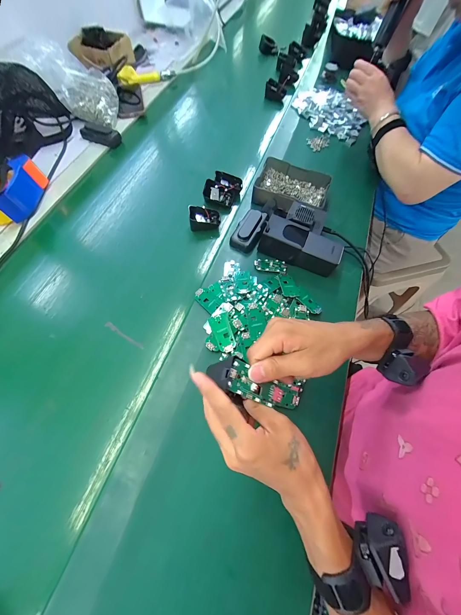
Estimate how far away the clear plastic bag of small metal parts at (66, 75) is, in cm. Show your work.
Edge pixels: (23, 53), (118, 114)
True size ≈ 30.2 cm
Size in pixels = √((118 − 23)² + (114 − 53)²) = 113 px
Focal length ≈ 250 px
Depth = focal length × true size ÷ size in pixels = 250 × 30.2 ÷ 113 = 66.8 cm
